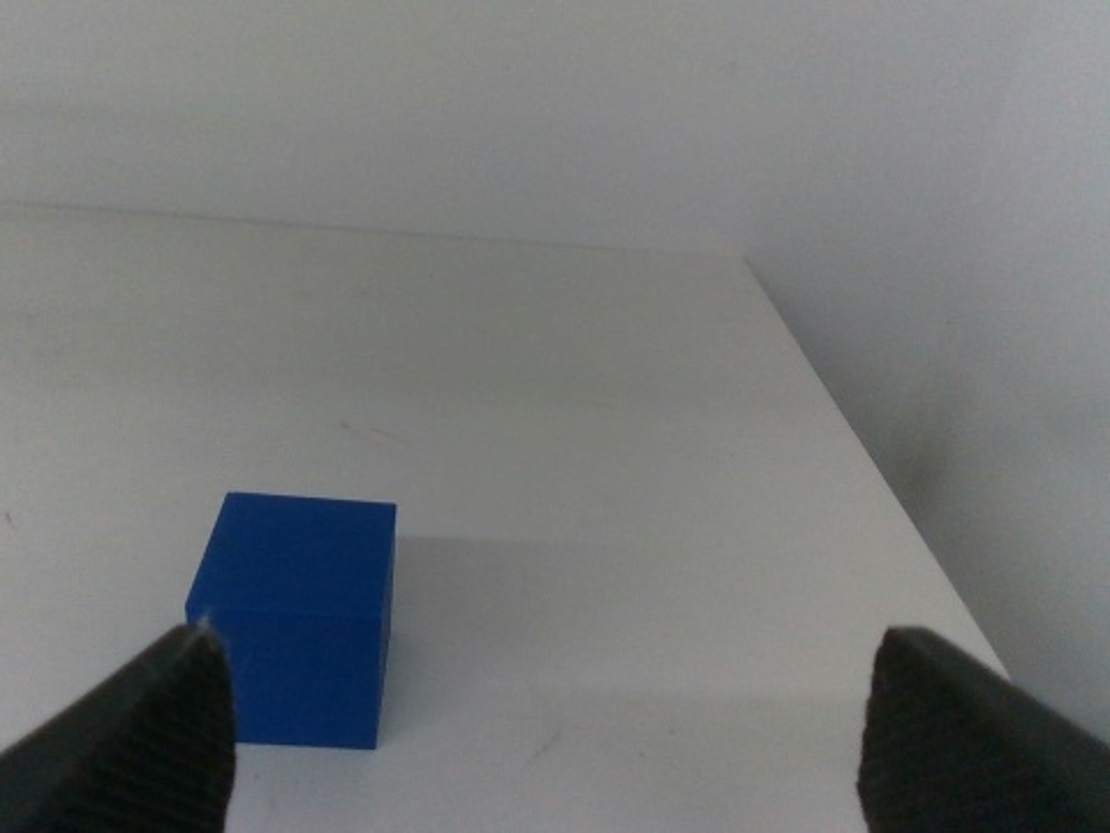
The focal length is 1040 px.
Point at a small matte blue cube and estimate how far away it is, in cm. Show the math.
Position in the image: (292, 588)
Edges: (280, 744), (295, 499)
Span in pixels = sqrt((295 - 280)^2 + (744 - 499)^2) = 245 px
Real span: about 6.8 cm
Distance from the camera = focal length * real span / span in pixels = 1040 * 6.8 / 245 = 28.9 cm
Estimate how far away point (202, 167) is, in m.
0.625
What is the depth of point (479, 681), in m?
0.323
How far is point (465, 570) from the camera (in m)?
0.369
